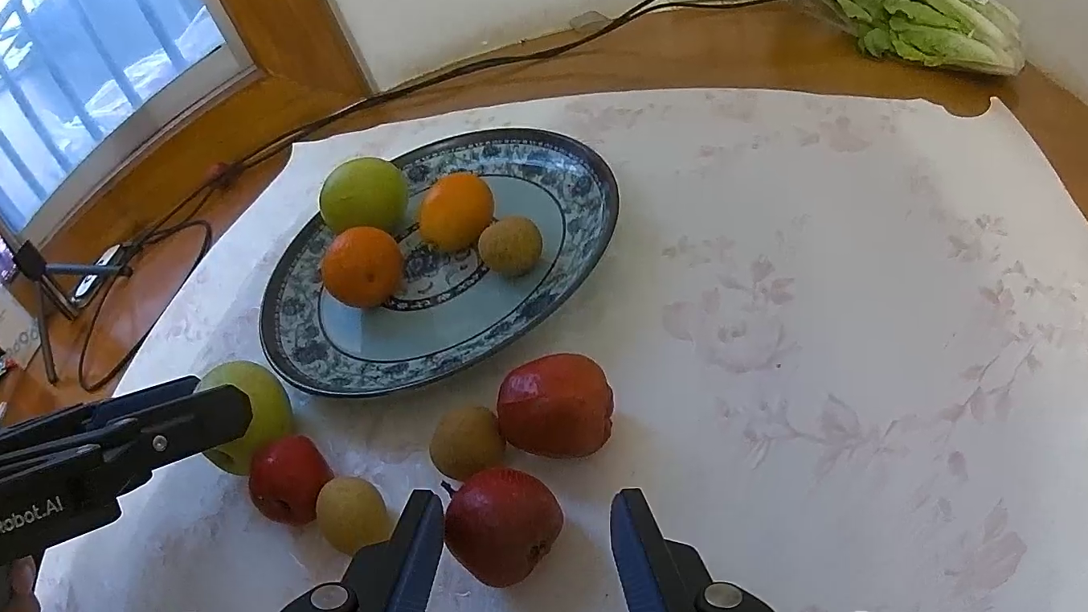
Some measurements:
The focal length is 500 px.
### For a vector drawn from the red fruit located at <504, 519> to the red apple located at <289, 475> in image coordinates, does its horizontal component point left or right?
Left

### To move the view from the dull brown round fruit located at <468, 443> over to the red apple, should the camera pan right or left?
Left

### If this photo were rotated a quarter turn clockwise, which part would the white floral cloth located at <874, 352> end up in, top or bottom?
Bottom

